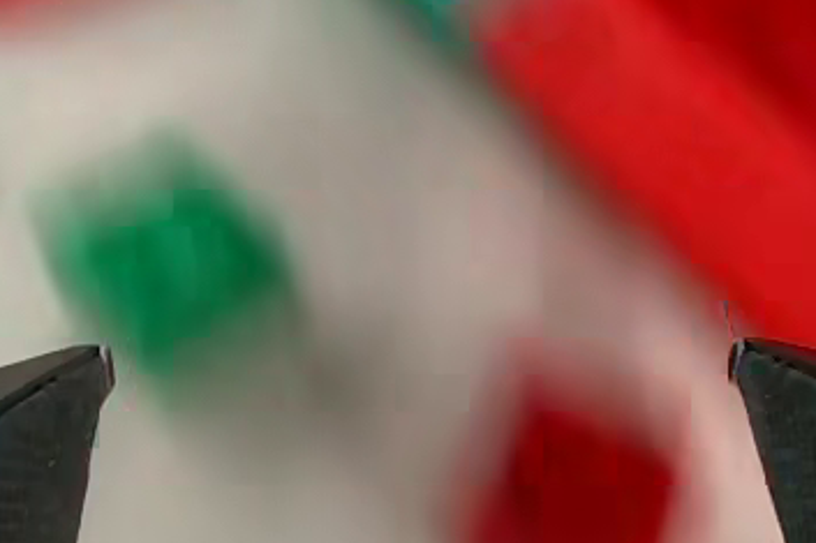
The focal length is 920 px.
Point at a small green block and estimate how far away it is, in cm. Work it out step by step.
Pixel: (160, 253)
Endpoints: (86, 307), (244, 206)
Size in the image = √((244 - 86)² + (307 - 206)²) = 188 px
Actual size ≈ 3.5 cm
Distance from the camera = focal length × actual size / size in the image = 920 × 3.5 / 188 = 17.1 cm
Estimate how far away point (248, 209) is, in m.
0.186
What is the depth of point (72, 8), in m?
0.220
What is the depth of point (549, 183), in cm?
20.0
